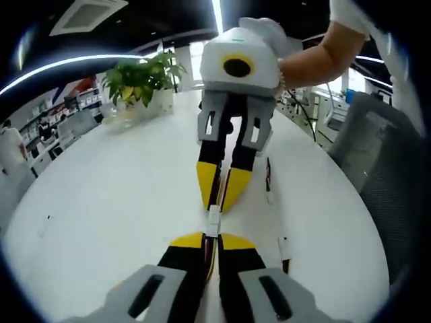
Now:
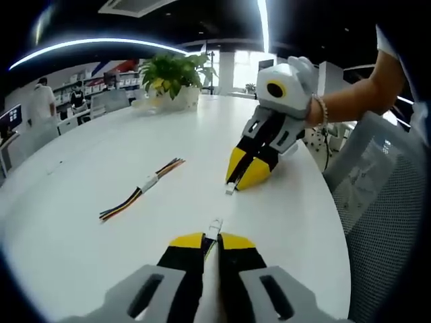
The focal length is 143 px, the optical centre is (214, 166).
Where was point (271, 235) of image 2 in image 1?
[322, 226]
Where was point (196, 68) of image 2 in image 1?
[165, 68]
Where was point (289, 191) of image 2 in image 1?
[314, 179]
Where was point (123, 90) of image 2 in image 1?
[87, 110]
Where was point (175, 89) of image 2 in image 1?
[147, 95]
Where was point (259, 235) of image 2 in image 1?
[314, 230]
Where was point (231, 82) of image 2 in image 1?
[191, 76]
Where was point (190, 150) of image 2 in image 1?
hidden
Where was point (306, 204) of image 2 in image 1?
[330, 187]
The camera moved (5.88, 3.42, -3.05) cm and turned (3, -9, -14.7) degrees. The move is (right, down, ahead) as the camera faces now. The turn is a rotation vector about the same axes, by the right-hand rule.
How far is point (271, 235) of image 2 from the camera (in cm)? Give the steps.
Same point in image 1: (322, 226)
Lens distortion: too large to triangulate
Estimated depth ≈ 12.3 cm
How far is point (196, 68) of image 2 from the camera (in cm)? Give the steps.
Same point in image 1: (165, 68)
Lens distortion: too large to triangulate
Estimated depth ≈ 53.9 cm
